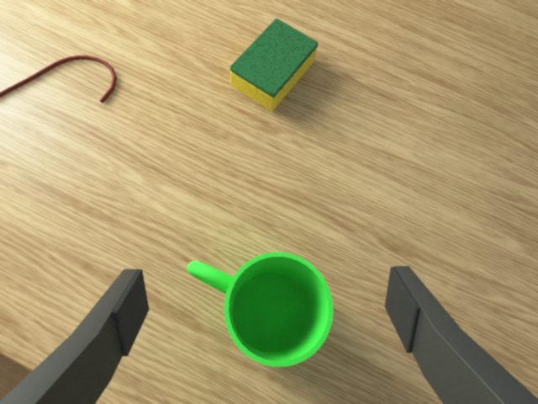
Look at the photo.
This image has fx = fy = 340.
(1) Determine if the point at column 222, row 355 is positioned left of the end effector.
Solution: Yep
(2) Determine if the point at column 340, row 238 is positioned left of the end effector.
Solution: Nope
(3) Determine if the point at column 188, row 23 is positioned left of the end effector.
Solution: Yep
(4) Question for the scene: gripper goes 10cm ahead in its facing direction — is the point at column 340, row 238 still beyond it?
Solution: Yep
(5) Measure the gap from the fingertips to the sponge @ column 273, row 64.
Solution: Something like 292mm.
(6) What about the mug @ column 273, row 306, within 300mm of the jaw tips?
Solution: Yep
